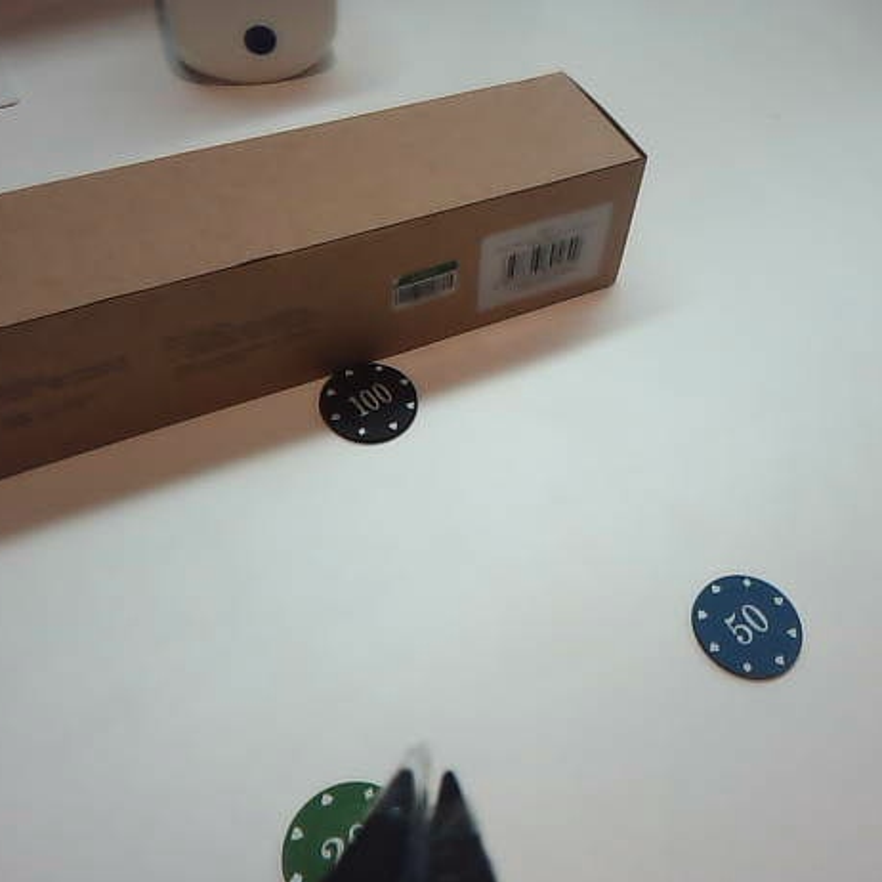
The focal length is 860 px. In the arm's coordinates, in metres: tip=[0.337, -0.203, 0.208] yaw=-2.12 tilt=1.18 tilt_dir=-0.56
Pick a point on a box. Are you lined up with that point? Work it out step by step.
Box: at (67, 315)
Spot straight below the gripper: below the image
Gap right in the image ≈ -0.129 m
Gap up in the image ≈ 0.174 m
Image right, in the arm's axes = (cos(yaw), sin(yaw)) = (cos(-2.12), sin(-2.12)) = (-0.522, -0.853)
Image up, in the arm's axes = (-sin(yaw), cos(yaw)) = (0.853, -0.522)
Move = gap right × image right + gap up × image up = -0.129 × (-0.522, -0.853) + 0.174 × (0.853, -0.522) = (0.216, 0.019) m
New position = tip + move = (0.337, -0.203) + (0.216, 0.019) = (0.553, -0.184) m
Distance to move = √(0.216² + 0.019²) = 0.217 m
Lined up (within 0.02 m)? 0.217 ≥ 0.02, so no
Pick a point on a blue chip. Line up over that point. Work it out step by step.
Blue chip: at (747, 625)
Spot straight below the gripper: below the image
Gap right in the image ≈ 0.100 m
Gap up in the image ≈ 0.119 m
Image right, in the arm's axes = (cos(yaw), sin(yaw)) = (cos(-2.12), sin(-2.12)) = (-0.522, -0.853)
Image up, in the arm's axes = (-sin(yaw), cos(yaw)) = (0.853, -0.522)
Move = gap right × image right + gap up × image up = 0.100 × (-0.522, -0.853) + 0.119 × (0.853, -0.522) = (0.049, -0.147) m
New position = tip + move = (0.337, -0.203) + (0.049, -0.147) = (0.386, -0.350) m
Distance to move = √(0.049² + (-0.147)²) = 0.155 m
Already lined up (within 0.02 m)? 0.155 ≥ 0.02, so no
